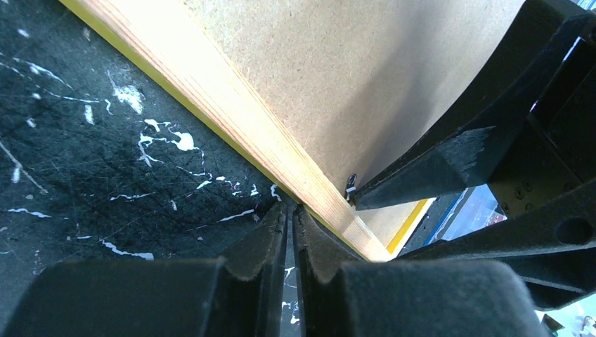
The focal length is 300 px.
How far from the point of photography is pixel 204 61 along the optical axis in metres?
0.087

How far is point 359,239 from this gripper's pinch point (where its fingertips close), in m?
0.066

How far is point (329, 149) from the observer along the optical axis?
0.478 feet

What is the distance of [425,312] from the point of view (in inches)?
1.17

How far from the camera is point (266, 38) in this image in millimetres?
97

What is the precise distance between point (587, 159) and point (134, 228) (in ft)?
0.555

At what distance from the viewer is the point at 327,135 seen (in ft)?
0.458

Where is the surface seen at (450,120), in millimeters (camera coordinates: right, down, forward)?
(73, -24, 140)

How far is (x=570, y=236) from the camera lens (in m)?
0.097

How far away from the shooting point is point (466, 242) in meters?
0.121

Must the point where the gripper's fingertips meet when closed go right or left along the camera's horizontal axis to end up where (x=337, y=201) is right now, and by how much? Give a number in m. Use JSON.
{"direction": "right", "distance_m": 0.026}

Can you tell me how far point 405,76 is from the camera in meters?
0.163

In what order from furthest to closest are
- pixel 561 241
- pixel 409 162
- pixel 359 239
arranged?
pixel 359 239 → pixel 409 162 → pixel 561 241

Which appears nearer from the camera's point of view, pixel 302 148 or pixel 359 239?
pixel 302 148

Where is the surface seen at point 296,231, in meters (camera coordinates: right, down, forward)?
(0.002, 0.024, 0.124)

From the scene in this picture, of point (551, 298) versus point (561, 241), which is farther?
point (551, 298)

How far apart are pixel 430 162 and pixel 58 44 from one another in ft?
0.483

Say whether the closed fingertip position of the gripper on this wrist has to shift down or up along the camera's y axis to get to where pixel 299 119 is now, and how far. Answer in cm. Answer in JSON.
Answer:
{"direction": "up", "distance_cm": 3.9}

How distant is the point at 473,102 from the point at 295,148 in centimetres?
8.2

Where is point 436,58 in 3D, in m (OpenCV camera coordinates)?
(0.084, -0.066, 0.176)

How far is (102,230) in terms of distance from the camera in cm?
9.3

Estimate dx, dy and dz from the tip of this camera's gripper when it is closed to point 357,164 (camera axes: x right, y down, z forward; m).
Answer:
(0.038, -0.021, 0.019)

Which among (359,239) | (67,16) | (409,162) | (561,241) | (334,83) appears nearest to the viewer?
(67,16)

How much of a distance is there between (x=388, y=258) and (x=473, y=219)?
0.420 meters

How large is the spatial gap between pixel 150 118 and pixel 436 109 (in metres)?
0.187

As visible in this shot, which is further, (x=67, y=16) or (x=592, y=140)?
(x=592, y=140)

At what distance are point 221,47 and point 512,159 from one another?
0.150 m
